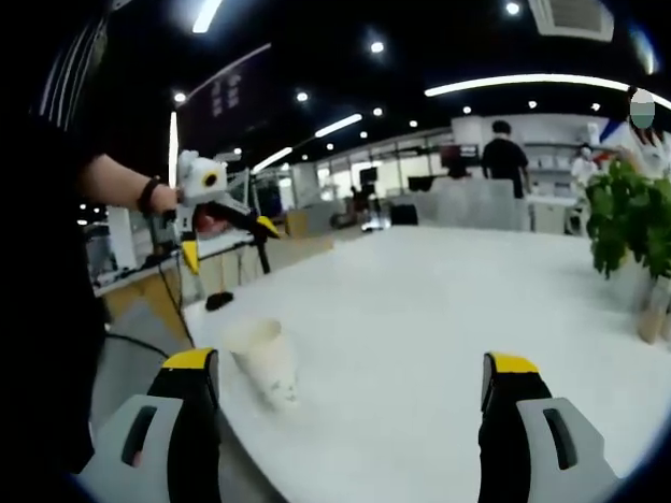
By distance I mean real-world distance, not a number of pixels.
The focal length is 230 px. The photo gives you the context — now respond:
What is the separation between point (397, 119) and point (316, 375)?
5.64 metres

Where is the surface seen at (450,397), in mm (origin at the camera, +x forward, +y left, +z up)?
(211, -137, -179)

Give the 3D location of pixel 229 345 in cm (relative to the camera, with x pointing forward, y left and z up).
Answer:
(23.5, 12.7, -11.1)

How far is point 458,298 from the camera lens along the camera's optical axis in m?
0.43

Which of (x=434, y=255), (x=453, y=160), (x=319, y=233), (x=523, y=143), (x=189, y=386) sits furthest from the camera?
(x=319, y=233)

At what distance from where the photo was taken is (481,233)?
901 mm

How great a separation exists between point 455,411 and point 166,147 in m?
5.30

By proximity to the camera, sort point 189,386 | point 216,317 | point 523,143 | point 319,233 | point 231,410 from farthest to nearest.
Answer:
1. point 319,233
2. point 523,143
3. point 216,317
4. point 231,410
5. point 189,386

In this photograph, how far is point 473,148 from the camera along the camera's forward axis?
7.979 ft

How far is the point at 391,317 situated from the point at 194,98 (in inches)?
44.01

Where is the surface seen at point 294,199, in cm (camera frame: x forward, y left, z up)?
(564.0, 105.6, 132.3)

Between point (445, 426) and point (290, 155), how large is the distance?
6.00 metres

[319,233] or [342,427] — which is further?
[319,233]

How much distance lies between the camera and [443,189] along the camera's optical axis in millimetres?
1144

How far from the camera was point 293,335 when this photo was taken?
417 millimetres

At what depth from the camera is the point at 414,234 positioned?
1073 millimetres

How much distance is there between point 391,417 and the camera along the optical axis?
206mm

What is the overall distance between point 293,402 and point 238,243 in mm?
608

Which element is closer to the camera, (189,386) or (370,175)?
(189,386)

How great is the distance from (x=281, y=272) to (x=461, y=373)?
69.6 cm

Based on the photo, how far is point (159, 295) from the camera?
4.846 feet

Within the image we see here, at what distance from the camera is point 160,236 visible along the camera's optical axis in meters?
4.90

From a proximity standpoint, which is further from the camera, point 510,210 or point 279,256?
point 279,256
